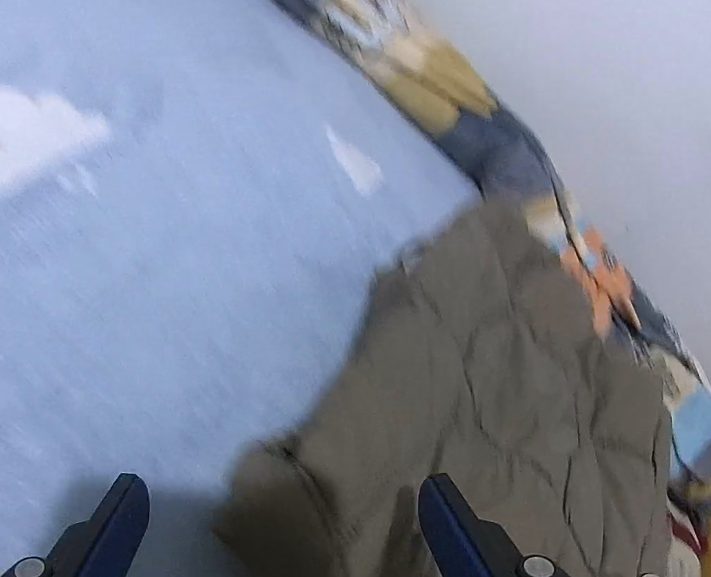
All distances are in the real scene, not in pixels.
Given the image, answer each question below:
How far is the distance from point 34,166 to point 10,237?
51 millimetres

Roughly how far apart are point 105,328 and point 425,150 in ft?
1.78

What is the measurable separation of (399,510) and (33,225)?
203mm

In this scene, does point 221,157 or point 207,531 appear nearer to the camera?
point 207,531

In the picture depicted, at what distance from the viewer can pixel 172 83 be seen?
294 millimetres

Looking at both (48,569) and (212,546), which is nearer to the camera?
(48,569)

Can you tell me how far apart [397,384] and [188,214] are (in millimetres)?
155

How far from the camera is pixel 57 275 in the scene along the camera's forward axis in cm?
16.0

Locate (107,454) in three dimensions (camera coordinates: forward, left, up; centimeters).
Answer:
(13.7, 9.5, -6.2)

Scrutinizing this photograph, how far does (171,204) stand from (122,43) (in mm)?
189

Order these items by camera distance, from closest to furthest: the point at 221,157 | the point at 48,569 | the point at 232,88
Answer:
1. the point at 48,569
2. the point at 221,157
3. the point at 232,88

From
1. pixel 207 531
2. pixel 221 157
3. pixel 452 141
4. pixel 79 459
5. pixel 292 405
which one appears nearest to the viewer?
pixel 79 459

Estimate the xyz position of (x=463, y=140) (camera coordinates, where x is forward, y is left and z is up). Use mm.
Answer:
(638, -173, 234)

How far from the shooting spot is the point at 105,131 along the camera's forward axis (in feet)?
0.73

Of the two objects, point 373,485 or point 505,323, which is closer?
point 373,485

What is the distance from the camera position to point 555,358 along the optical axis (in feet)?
0.80

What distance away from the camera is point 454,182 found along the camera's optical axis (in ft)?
2.05

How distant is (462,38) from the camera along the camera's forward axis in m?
0.96

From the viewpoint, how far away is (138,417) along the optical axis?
155mm

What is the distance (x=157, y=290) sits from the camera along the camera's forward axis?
0.634ft

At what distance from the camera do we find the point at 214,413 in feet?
0.59

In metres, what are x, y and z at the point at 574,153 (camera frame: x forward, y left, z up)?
(0.984, -0.570, 0.365)

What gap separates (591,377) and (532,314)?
6.9 cm
